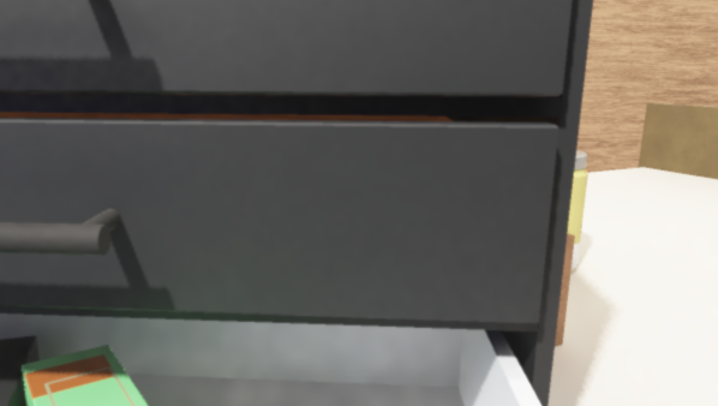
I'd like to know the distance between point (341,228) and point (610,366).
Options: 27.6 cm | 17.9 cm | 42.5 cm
27.6 cm
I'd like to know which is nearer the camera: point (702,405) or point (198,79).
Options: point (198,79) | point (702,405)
point (198,79)
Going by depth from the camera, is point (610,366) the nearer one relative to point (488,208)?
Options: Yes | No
No
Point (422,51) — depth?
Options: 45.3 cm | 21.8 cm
21.8 cm
